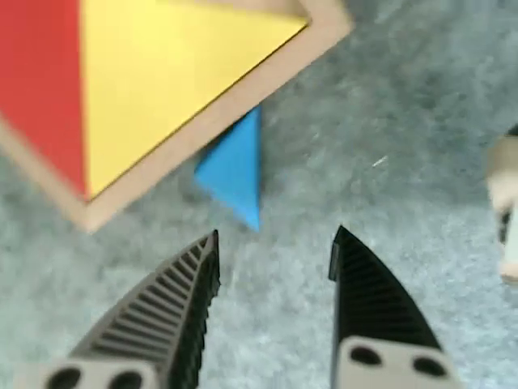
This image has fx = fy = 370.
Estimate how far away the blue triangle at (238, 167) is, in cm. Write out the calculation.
Real size ≈ 2.4 cm
Edges: (196, 166), (261, 168)
Size in the image = √((261 − 196)² + (168 − 166)²) = 65 px
Distance from the camera = focal length × real size ÷ size in the image = 370 × 2.4 ÷ 65 = 13.7 cm
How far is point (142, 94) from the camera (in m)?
0.13
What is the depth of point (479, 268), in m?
0.17
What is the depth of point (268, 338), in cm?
18.4
